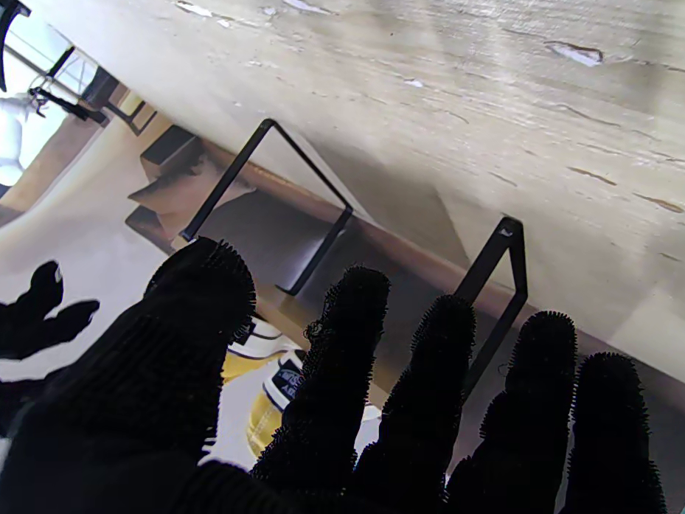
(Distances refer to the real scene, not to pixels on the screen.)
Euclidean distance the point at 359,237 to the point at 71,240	56 centimeters
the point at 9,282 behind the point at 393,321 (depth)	25 centimeters
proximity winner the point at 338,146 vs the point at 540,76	the point at 540,76
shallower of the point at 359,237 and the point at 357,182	the point at 357,182
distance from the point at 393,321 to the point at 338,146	26 centimeters
